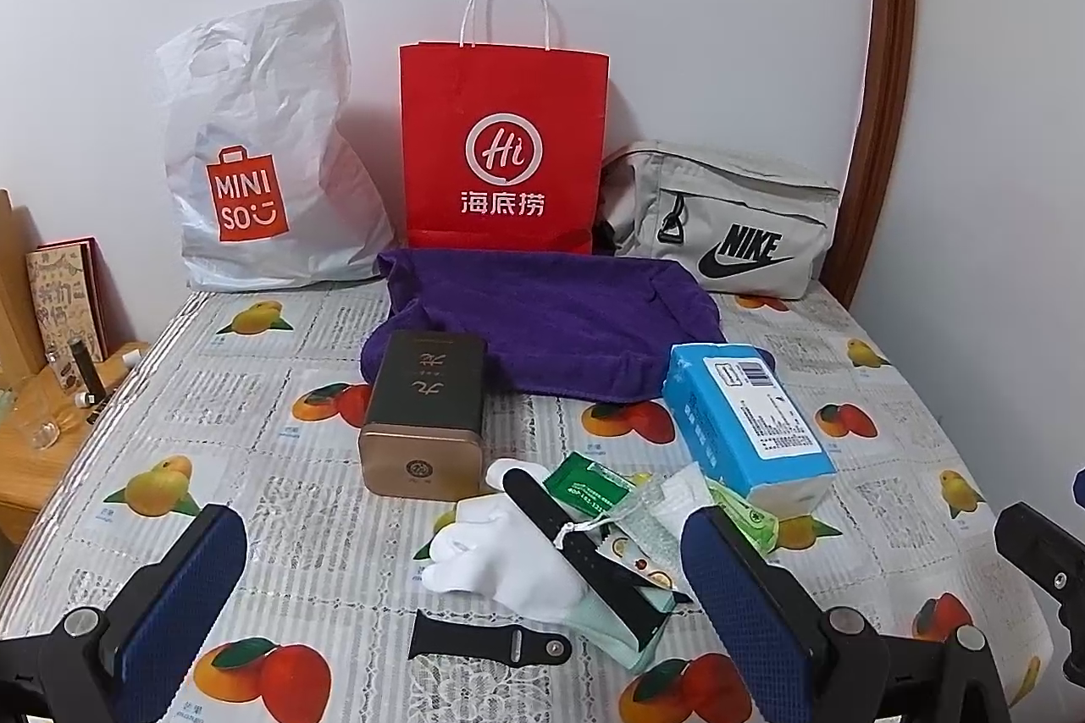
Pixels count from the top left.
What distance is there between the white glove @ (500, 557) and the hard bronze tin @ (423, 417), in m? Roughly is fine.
Estimated: 0.11 meters.
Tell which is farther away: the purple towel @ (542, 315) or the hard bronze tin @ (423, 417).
The purple towel is farther.
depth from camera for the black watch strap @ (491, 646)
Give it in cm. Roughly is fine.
27 centimeters or so.
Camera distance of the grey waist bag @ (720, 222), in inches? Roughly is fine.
The grey waist bag @ (720, 222) sits about 22 inches away.
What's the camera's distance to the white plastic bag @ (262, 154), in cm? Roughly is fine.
About 46 centimeters.
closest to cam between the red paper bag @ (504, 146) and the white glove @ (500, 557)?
That would be the white glove.
